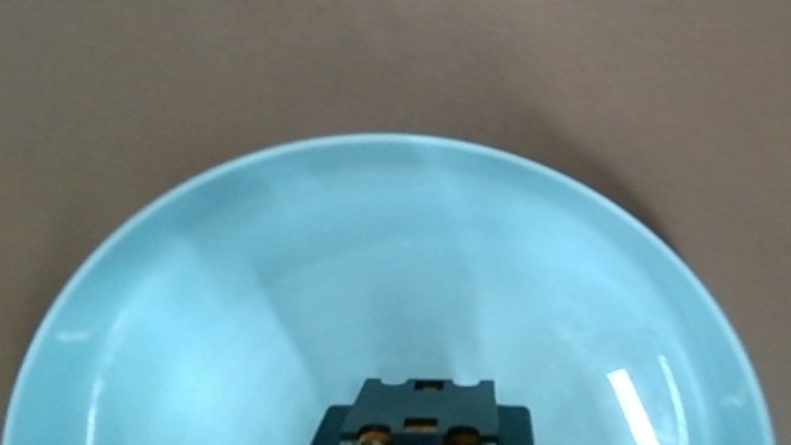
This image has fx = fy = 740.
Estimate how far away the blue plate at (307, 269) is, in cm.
17.1
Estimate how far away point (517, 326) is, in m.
0.182
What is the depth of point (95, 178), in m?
0.181
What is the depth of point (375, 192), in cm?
17.4
